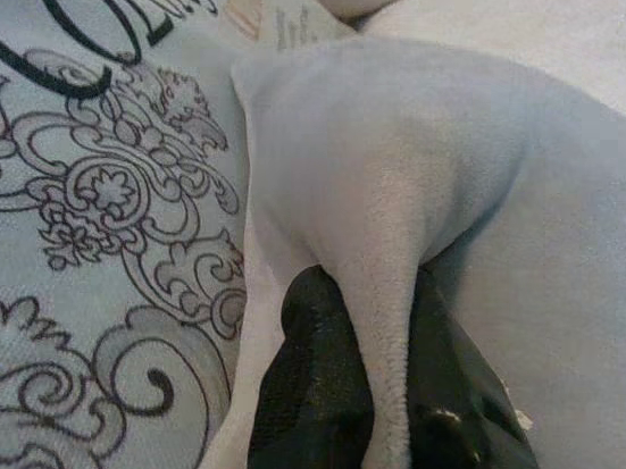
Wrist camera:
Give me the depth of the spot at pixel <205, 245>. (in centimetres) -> 19.5 centimetres.
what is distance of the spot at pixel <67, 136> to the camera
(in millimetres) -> 179 millimetres.
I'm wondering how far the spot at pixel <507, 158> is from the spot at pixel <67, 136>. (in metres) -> 0.155 metres.
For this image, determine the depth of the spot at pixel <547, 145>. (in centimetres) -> 11.5 centimetres.
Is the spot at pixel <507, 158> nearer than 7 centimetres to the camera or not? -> No.
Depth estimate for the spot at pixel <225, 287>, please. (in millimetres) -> 188 millimetres.
